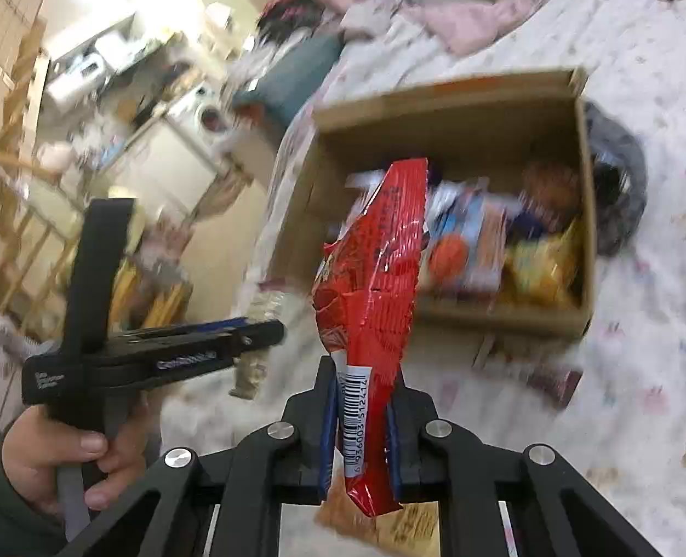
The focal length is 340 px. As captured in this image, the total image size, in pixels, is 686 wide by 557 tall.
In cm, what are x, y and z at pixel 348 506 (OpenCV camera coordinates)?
(0.2, 17.4, 21.6)

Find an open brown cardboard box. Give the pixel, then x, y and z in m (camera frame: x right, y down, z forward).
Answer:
(461, 97), at (0.102, -0.161, 0.254)

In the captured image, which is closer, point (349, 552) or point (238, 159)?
point (349, 552)

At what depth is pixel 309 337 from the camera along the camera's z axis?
364 millimetres

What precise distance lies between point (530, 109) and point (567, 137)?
0.157ft

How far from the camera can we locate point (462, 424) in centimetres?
23.1

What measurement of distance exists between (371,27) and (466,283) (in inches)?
32.44

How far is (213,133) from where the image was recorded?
2586mm

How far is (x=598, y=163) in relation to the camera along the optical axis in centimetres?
23.6

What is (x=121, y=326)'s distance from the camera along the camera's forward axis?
5.902 feet

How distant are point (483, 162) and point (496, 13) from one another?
2.184ft

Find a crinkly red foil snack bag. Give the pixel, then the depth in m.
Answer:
(378,266), 0.099 m

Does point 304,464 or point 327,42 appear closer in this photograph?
point 304,464

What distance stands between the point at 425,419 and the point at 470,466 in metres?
0.023

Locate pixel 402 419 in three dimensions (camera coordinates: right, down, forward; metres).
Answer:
(0.015, 0.037, 0.082)

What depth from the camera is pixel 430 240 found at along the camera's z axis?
234 mm

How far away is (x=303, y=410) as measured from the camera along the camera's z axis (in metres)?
0.087

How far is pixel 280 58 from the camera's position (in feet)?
2.199

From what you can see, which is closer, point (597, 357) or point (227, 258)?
point (597, 357)
